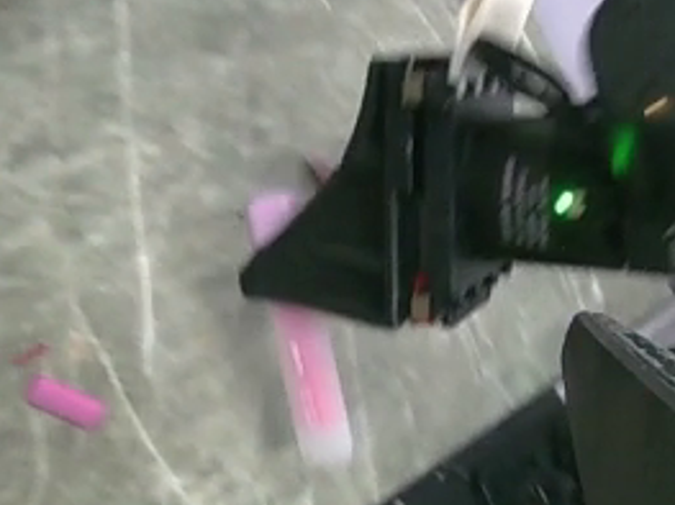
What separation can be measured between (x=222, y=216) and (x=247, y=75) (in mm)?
97

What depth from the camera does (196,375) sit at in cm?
46.1

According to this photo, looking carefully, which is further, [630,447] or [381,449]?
[381,449]

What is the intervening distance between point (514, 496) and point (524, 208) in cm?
26.8

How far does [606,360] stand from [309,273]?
275mm

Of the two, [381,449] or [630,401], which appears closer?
[630,401]

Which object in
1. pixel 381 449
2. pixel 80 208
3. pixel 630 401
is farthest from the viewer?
pixel 381 449

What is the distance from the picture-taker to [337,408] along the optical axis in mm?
506

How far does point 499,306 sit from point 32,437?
33.4 centimetres

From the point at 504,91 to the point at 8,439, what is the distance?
0.234 meters

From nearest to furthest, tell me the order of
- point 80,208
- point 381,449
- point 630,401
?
1. point 630,401
2. point 80,208
3. point 381,449

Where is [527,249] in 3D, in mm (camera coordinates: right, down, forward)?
(66, -1, 352)

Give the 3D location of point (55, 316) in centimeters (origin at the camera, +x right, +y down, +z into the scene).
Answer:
(-11.9, 2.7, 42.2)

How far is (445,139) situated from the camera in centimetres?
34.4

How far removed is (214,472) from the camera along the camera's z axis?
1.474 feet

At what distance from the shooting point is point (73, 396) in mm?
405

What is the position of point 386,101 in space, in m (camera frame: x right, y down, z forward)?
(0.017, -0.054, 0.359)

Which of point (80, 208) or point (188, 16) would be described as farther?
point (188, 16)

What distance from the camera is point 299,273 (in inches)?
15.85

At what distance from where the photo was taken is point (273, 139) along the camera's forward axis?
21.84 inches

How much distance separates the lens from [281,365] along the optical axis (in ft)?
1.634

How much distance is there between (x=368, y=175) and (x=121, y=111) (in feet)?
0.556

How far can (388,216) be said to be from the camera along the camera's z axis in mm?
365
